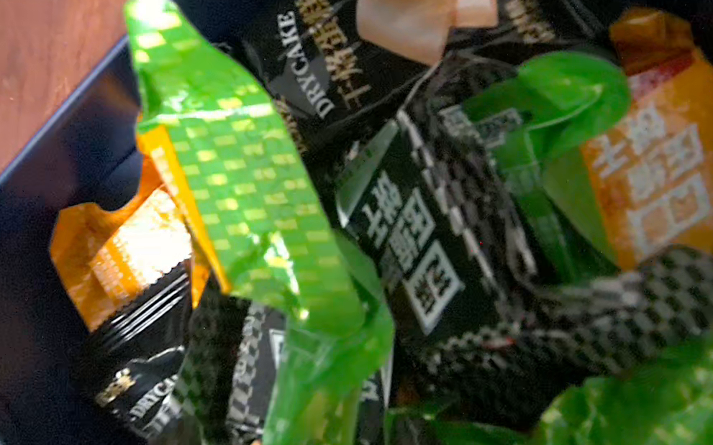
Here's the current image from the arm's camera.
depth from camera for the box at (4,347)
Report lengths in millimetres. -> 131 mm
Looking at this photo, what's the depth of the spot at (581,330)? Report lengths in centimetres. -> 9 cm
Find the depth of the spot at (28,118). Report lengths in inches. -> 7 in
